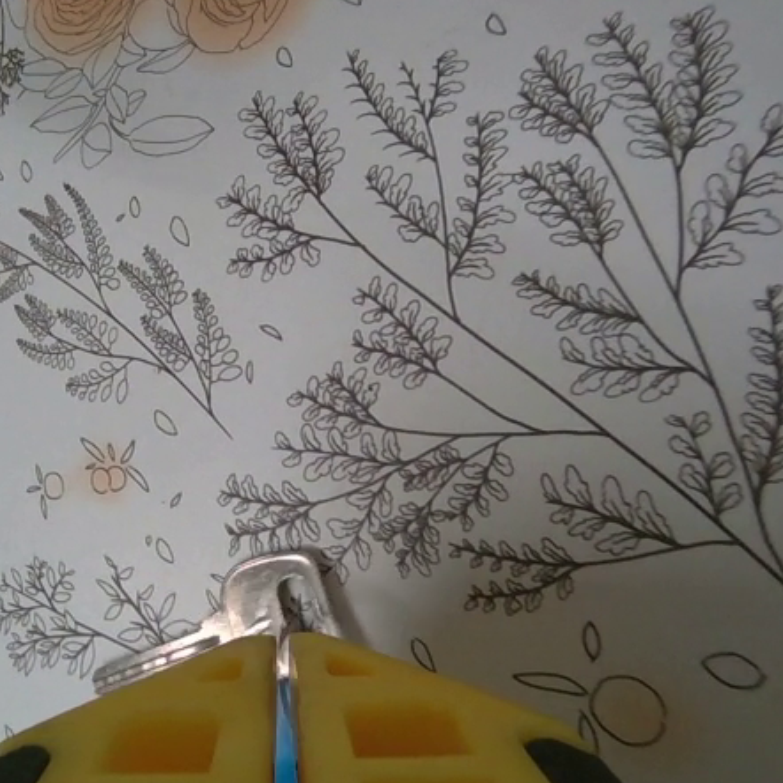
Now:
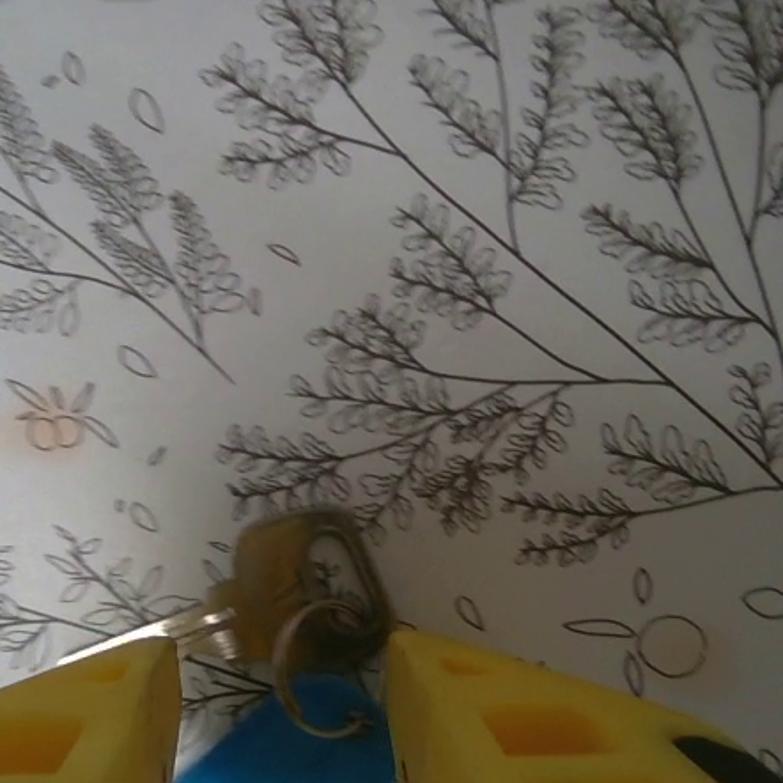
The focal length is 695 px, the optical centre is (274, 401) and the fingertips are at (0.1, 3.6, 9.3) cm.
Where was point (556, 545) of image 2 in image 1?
[503, 593]
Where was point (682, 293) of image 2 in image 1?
[613, 346]
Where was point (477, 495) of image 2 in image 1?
[427, 540]
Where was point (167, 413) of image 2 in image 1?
[184, 464]
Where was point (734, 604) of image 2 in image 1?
[693, 669]
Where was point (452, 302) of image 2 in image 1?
[402, 365]
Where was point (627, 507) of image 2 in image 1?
[570, 557]
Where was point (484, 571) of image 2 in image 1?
[435, 615]
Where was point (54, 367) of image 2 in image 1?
[110, 428]
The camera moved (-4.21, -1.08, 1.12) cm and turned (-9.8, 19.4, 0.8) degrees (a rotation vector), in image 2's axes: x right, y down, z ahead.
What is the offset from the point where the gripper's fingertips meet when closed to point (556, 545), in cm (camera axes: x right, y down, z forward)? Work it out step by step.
In image 1: (503, 593)
Lens distortion: small
Without the rotation = (503, 593) rotated by (9.8, -19.4, -0.8) degrees = (258, 461)
Shift in x = 258 − 556 = -298 px
Pixels from centre = 258 − 274 = -16 px
Depth = (focal length × move right − pixels from centre × move ahead) ÷ shift = (695 × (-4.21) − (-16) × 1.12) ÷ (-298) = (-2925.95 − (-17.92)) ÷ (-298) = -2908.03 ÷ (-298) = 9.8 cm
Right of the camera = (x − centre x) × depth ÷ focal length = (556 − 274) × 9.8 ÷ 695 = 4.0 cm
Down from the camera = (y − centre y) × depth ÷ focal length = (545 − 401) × 9.8 ÷ 695 = 2.0 cm
From the fingertips = (right, down, depth) − fingertips = (4.0, 2.0, 9.8) − (0.1, 3.6, 9.3) = (3.9, -1.6, 0.5) cm
Between the fingers? maybe
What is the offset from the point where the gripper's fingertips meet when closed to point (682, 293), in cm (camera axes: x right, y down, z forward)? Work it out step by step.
In image 1: (613, 346)
Lens distortion: small
Without the rotation = (613, 346) rotated by (9.8, -19.4, -0.8) degrees = (358, 231)
Shift in x = 358 − 682 = -324 px
Pixels from centre = 358 − 274 = 84 px
Depth = (focal length × move right − pixels from centre × move ahead) ÷ shift = (695 × (-4.21) − 84 × 1.12) ÷ (-324) = (-2925.95 − 94.08) ÷ (-324) = -3020.03 ÷ (-324) = 9.3 cm
Right of the camera = (x − centre x) × depth ÷ focal length = (682 − 274) × 9.3 ÷ 695 = 5.5 cm
Down from the camera = (y − centre y) × depth ÷ focal length = (293 − 401) × 9.3 ÷ 695 = -1.4 cm
From the fingertips = (right, down, depth) − fingertips = (5.5, -1.4, 9.3) − (0.1, 3.6, 9.3) = (5.4, -5.0, 0.0) cm
Between the fingers? no
